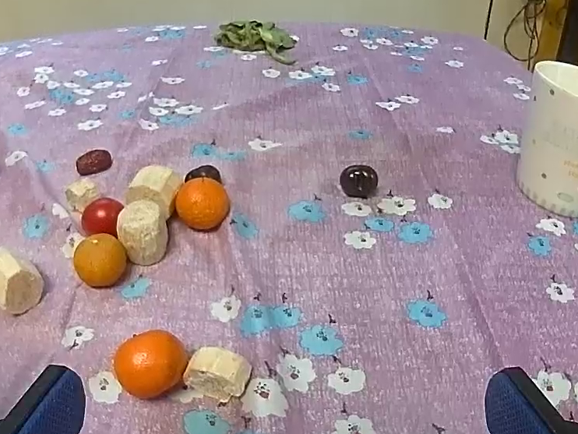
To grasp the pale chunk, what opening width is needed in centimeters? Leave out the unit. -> 2.9
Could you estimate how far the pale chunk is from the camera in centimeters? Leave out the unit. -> 20.2
